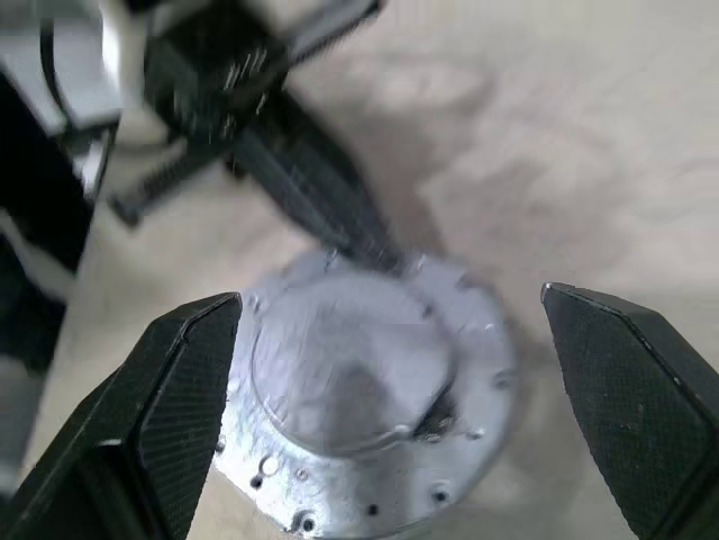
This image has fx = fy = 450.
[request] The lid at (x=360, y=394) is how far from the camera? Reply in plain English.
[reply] The estimated depth of the lid at (x=360, y=394) from the camera is 5.0in.
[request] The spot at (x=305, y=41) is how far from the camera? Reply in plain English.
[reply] The estimated depth of the spot at (x=305, y=41) from the camera is 5.4in.
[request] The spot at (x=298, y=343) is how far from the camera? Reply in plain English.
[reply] The estimated depth of the spot at (x=298, y=343) from the camera is 5.4in.
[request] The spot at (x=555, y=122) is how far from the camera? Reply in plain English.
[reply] The estimated depth of the spot at (x=555, y=122) from the camera is 8.5in.
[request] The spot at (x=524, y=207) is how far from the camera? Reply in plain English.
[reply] The estimated depth of the spot at (x=524, y=207) from the camera is 7.4in.
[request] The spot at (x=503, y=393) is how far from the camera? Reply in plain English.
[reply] The estimated depth of the spot at (x=503, y=393) from the camera is 4.9in.
